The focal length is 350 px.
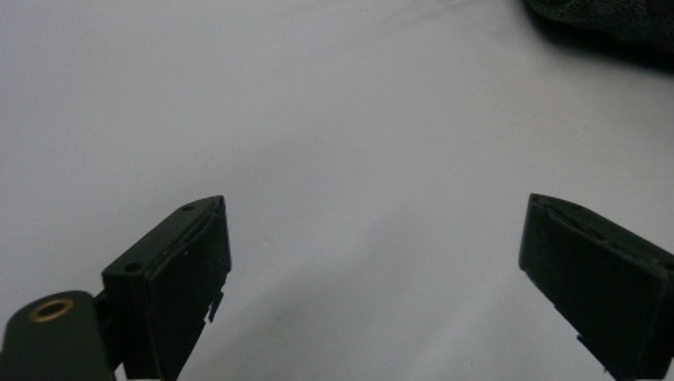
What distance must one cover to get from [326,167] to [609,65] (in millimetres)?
261

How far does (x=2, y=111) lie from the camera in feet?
0.587

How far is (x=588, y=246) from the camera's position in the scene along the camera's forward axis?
0.070 meters

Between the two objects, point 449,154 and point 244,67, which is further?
point 244,67

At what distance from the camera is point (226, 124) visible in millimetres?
190

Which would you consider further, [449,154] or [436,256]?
[449,154]

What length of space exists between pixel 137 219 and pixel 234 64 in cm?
12.4

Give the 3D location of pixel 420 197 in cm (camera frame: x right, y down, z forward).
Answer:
(4.1, 0.3, 17.2)

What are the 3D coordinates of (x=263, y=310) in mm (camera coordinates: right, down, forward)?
(-28, 45, 130)

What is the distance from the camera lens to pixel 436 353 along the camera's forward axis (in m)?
0.127

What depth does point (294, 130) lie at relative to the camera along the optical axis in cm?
19.2

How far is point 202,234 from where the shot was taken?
7.9 cm

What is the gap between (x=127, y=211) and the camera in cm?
15.1

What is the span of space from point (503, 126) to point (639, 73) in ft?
0.519

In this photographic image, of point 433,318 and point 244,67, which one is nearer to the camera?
point 433,318

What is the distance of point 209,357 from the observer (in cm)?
11.9

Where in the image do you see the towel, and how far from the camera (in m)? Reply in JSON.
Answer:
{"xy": [612, 21], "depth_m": 0.259}

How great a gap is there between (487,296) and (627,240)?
8.4 cm
